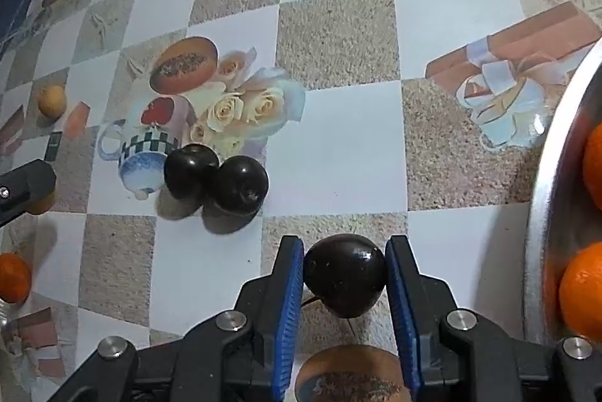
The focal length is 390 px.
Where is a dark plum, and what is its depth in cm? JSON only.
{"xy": [343, 275], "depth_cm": 11.5}
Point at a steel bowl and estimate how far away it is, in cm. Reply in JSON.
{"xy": [564, 156], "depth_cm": 12.0}
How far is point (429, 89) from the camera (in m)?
0.175
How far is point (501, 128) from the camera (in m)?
0.160
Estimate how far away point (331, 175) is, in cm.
17.5
